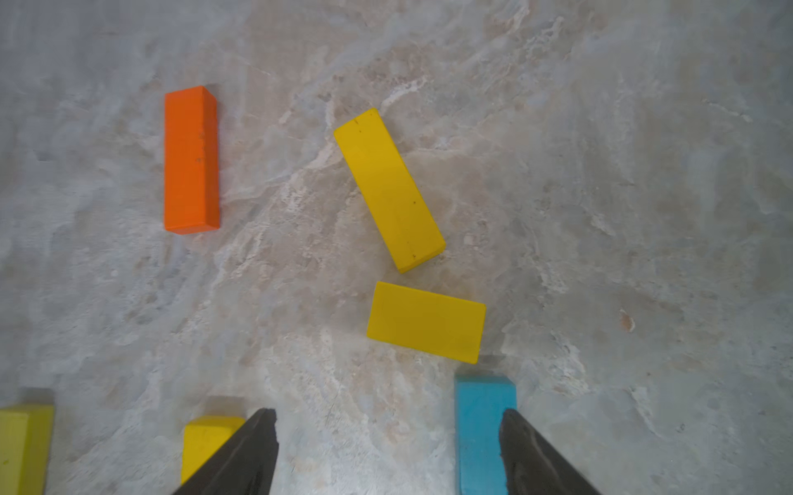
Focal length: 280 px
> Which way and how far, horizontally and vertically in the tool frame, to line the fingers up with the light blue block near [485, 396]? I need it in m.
0.052 m right, 0.035 m down
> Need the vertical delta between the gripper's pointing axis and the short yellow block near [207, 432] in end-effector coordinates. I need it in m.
0.064 m down
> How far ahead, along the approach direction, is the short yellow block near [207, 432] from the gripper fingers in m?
0.038 m
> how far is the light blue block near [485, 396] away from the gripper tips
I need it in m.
0.074 m
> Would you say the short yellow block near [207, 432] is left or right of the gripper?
Left
